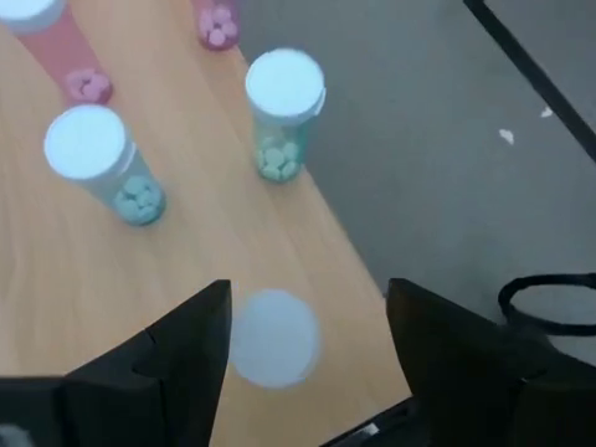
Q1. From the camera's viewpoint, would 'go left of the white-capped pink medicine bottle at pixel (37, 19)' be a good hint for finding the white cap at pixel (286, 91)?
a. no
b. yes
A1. a.

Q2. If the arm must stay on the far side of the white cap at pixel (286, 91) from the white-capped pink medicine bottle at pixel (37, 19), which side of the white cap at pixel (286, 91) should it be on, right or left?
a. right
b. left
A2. a.

